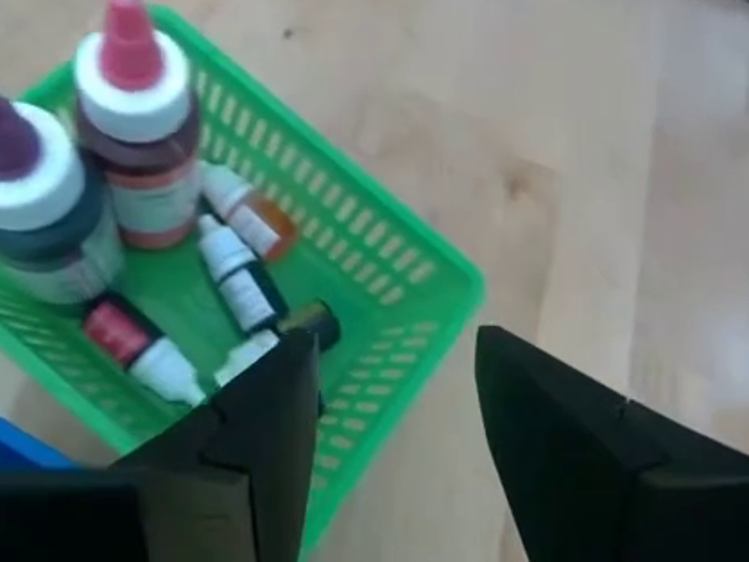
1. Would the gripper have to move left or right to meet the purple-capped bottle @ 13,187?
left
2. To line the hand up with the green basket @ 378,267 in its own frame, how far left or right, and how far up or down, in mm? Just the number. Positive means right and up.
4, -27
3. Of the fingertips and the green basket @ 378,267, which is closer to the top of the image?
The green basket @ 378,267.
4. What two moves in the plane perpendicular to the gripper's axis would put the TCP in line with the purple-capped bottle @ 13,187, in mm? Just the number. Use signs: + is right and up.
-81, 25
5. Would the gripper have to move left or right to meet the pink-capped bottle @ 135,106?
left
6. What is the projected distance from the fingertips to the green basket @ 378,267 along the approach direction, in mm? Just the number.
107
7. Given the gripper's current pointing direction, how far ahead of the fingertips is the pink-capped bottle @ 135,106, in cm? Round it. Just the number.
4
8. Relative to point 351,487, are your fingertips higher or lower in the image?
Higher.
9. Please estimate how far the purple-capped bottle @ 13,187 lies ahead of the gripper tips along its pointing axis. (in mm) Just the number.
25
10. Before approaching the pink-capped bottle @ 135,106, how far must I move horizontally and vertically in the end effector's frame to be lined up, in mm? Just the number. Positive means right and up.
-59, 39
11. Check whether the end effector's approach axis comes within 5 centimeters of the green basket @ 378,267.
Yes.
